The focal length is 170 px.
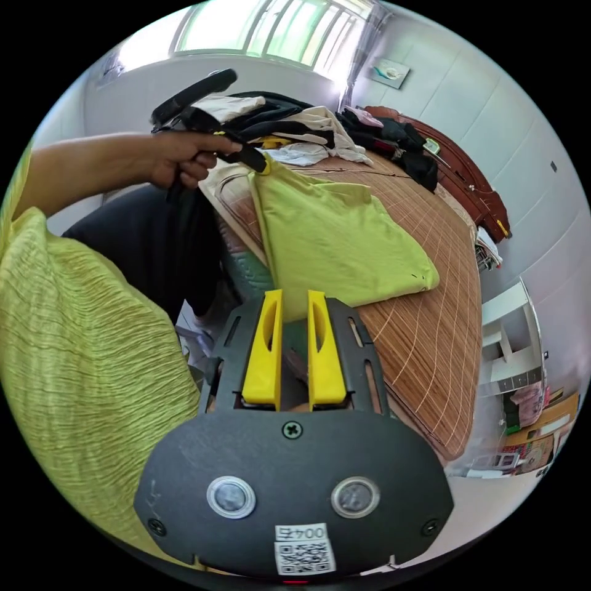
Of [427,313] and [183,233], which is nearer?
[183,233]

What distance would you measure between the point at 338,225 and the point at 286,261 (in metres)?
0.147

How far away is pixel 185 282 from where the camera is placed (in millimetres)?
245

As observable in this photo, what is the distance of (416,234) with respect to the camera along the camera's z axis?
1.531 ft

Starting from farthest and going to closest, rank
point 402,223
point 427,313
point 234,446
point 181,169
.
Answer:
point 402,223 → point 427,313 → point 181,169 → point 234,446

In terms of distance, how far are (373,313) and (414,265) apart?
0.769 ft

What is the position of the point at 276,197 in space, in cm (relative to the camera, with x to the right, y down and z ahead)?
(-3.5, -17.4, 26.4)

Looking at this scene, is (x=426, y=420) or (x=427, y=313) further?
(x=427, y=313)

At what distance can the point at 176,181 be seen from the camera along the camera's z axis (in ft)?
0.490

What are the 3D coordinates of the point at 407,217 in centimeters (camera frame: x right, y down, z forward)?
(40.8, -30.1, 51.4)

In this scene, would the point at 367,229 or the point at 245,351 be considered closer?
the point at 245,351

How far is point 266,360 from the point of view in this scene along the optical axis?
2.83 inches

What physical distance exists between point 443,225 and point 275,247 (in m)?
1.010

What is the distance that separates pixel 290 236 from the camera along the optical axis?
24.1 centimetres

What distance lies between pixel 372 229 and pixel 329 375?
38.3cm

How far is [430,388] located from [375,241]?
29.7cm

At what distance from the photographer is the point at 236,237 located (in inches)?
9.79

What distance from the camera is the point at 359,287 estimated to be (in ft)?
0.777

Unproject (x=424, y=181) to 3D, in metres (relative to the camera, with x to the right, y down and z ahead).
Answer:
(1.127, -1.040, 1.053)

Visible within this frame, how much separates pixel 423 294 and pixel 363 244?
19.1 cm

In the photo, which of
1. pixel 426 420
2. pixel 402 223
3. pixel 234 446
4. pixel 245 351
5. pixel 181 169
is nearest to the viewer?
pixel 234 446

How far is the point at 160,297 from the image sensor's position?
0.612ft

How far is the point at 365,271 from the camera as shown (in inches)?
10.22
